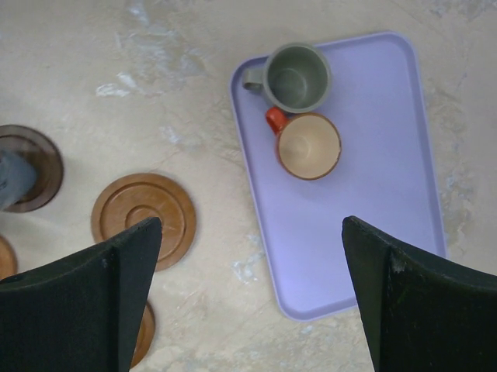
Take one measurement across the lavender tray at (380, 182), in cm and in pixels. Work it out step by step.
Real span: about 22.2 cm
Opposite edges: (252, 195), (431, 158)
Span in pixels = sqrt((431 - 252)^2 + (195 - 158)^2) = 183 px
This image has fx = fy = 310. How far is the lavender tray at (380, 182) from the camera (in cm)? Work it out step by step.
Distance from the camera = focal length * real span / span in pixels = 310 * 22.2 / 183 = 37.6 cm
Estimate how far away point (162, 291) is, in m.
0.347
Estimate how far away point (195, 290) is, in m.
0.352
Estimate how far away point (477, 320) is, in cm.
6.0
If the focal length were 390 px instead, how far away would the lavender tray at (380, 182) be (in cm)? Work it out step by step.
Distance from the camera = focal length * real span / span in pixels = 390 * 22.2 / 183 = 47.3 cm
